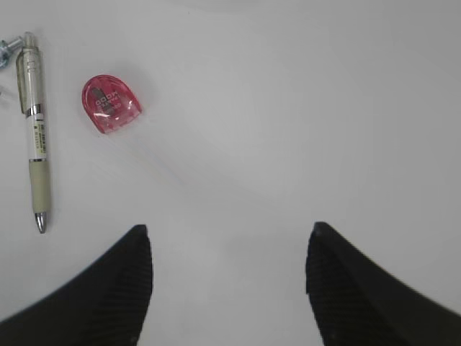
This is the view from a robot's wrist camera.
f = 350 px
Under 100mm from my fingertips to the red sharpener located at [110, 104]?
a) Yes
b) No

b

